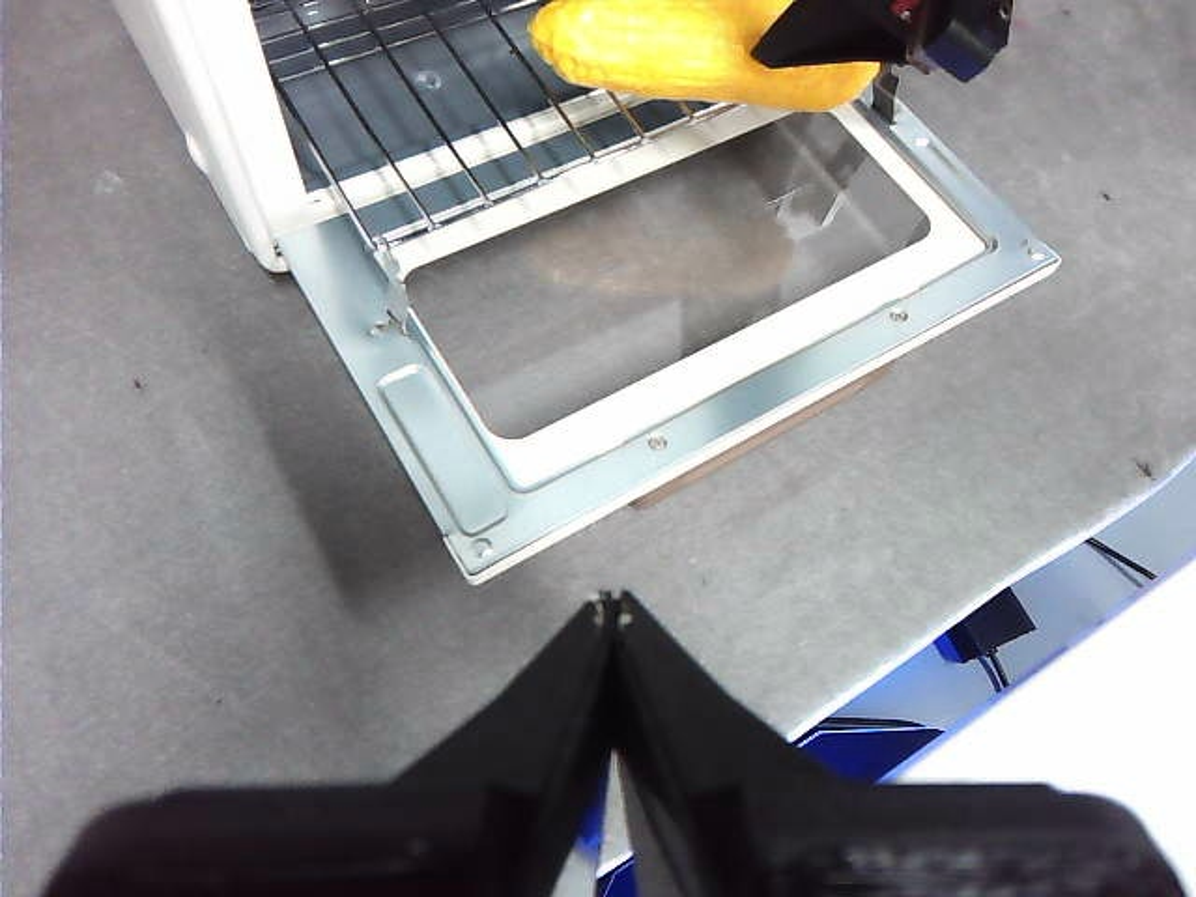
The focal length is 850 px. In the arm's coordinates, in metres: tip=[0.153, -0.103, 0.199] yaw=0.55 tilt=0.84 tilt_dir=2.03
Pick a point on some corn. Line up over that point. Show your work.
Corn: pixel (673, 43)
Spot straight below the gripper: (562, 796)
Error right in the image: about 0.032 m
Error up in the image: about 0.250 m
Image right, in the arm's axes = (cos(yaw), sin(yaw)) = (cos(0.55), sin(0.55)) = (0.853, 0.523)
Image up, in the arm's axes = (-sin(yaw), cos(yaw)) = (-0.523, 0.853)
Move = error right * image right + error up * image up = 0.032 * (0.853, 0.523) + 0.250 * (-0.523, 0.853) = (-0.103, 0.230) m
New position = tip + move = (0.153, -0.103) + (-0.103, 0.230) = (0.050, 0.127) m
Length of the move = sqrt((-0.103)^2 + 0.230^2) = 0.252 m
Lined up already (within 0.02 m)? 0.252 >= 0.02, so no
